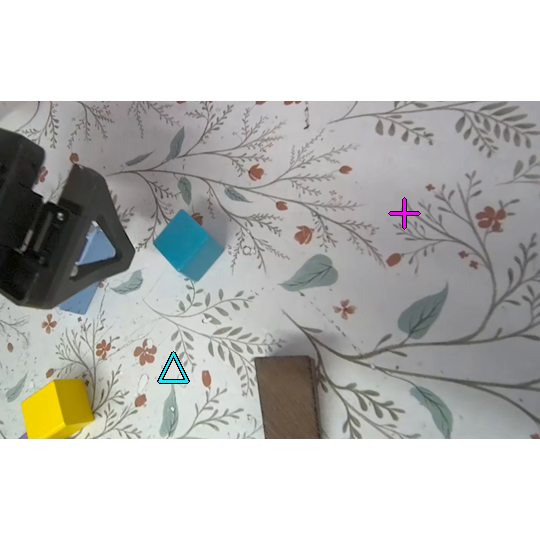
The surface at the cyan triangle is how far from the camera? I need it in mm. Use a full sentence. Along the camera's viewing axis, the surface at the cyan triangle is 238 mm out.
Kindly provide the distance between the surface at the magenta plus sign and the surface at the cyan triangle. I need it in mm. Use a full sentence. The 3D distance between the surface at the magenta plus sign and the surface at the cyan triangle comes to 167 mm.
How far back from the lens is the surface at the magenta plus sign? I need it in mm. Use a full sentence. The depth of the surface at the magenta plus sign is 233 mm.
